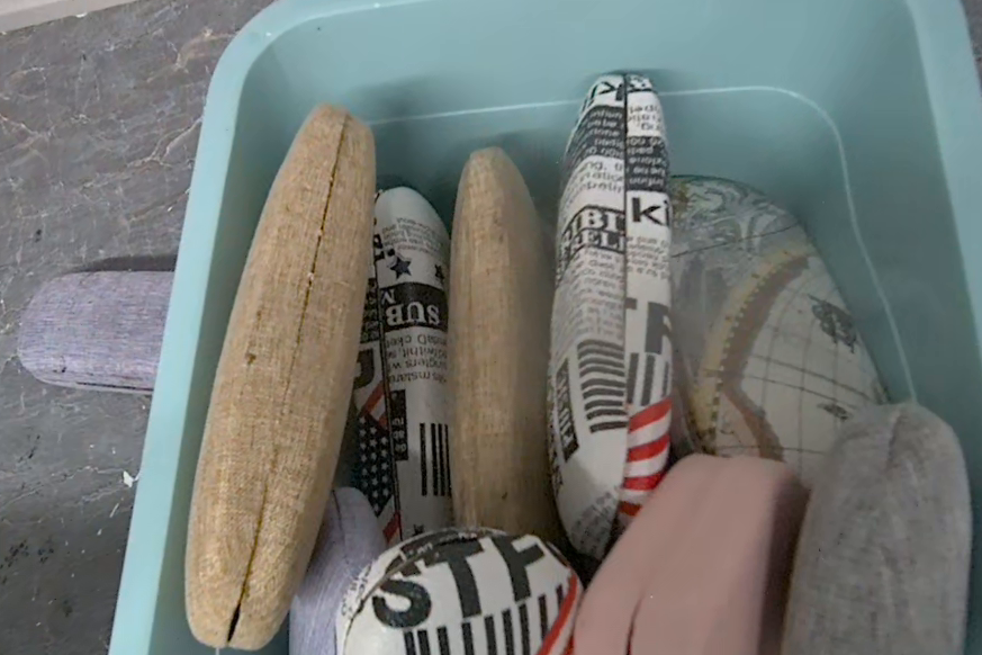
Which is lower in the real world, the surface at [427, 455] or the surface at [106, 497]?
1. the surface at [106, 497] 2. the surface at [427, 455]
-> 1.
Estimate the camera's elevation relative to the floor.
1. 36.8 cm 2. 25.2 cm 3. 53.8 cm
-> 1.
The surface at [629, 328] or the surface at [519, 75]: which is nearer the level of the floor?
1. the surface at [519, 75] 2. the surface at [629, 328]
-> 1.
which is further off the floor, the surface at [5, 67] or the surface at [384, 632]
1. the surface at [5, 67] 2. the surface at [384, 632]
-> 2.
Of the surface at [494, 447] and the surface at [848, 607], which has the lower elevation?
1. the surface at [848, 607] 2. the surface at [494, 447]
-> 2.
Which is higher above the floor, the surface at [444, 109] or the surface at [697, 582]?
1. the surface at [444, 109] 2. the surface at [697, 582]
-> 2.
